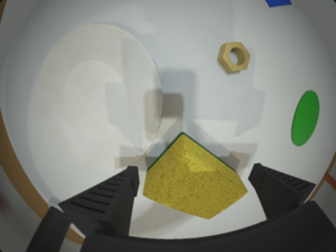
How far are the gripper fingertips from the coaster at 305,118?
Approximately 19.6 centimetres
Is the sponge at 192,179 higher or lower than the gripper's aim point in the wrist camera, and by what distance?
Down by 0.9 centimetres
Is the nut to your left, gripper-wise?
No
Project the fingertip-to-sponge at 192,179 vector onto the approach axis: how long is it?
Approximately 0.6 centimetres
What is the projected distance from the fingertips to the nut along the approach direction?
Approximately 3.7 centimetres
